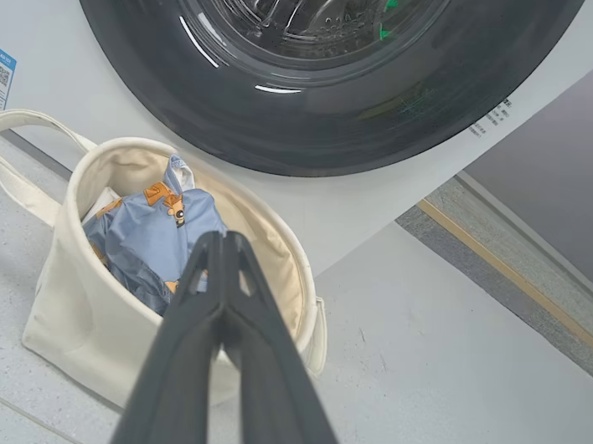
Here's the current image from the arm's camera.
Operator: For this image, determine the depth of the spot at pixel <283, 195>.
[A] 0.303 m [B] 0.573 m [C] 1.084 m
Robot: B
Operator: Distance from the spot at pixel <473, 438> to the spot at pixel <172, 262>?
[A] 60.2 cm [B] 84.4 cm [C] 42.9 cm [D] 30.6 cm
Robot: B
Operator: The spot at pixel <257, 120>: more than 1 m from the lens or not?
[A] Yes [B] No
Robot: B
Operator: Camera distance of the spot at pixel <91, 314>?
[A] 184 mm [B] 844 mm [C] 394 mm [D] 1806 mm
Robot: C
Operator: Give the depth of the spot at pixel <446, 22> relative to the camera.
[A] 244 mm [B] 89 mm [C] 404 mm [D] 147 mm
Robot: C
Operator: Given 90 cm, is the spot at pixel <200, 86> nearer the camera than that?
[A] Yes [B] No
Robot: A
